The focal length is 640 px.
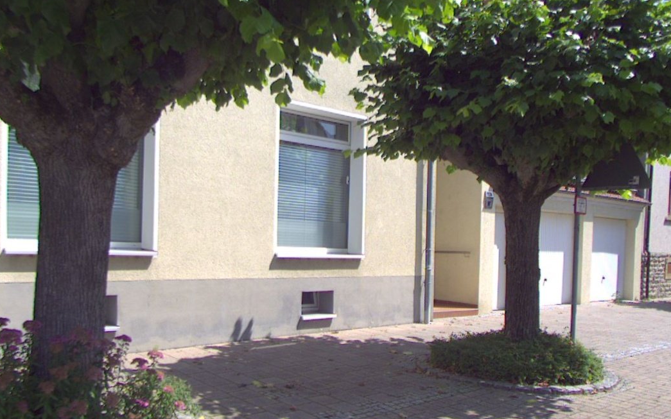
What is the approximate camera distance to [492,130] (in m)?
6.73

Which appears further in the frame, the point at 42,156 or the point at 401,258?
the point at 401,258

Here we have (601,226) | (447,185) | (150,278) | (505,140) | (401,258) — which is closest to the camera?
(505,140)

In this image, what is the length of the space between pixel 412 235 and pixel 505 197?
3.49m

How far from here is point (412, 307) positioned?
36.2 feet

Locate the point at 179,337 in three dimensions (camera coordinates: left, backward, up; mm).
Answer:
(1988, -7906, -1570)

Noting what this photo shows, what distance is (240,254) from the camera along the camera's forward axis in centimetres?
861

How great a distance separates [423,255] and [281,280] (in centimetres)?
319

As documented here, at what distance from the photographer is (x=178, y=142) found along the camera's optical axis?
801 centimetres

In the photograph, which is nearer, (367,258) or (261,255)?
(261,255)

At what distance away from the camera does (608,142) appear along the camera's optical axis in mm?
7133

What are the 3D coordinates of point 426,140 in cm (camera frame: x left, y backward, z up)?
(-97, -703, 71)

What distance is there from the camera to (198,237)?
26.8 feet

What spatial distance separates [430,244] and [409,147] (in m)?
6.67

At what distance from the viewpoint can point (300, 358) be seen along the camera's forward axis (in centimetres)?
755

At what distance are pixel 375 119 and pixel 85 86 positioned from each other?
3832mm

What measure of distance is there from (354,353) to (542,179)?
118 inches

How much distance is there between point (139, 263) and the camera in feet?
24.9

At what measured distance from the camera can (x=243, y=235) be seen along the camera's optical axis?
28.4 ft

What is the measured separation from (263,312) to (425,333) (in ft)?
8.36

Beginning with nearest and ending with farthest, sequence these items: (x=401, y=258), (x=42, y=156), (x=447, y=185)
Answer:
(x=42, y=156)
(x=401, y=258)
(x=447, y=185)

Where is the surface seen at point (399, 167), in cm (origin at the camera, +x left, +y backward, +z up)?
(-107, -1090, 67)

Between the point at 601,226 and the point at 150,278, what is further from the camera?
the point at 601,226
